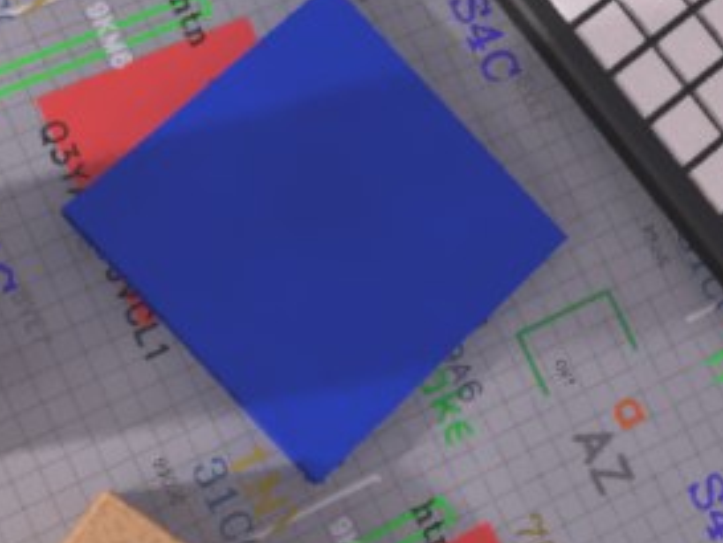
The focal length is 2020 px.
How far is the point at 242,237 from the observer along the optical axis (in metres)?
0.593

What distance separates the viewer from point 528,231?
0.613 meters

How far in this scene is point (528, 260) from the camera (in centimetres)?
61.1

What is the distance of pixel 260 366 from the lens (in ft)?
1.926

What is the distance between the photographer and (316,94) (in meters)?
0.606

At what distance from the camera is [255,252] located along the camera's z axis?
59.3 cm

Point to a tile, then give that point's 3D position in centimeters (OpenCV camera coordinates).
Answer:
[316, 231], at (-1.3, -1.2, 59.8)
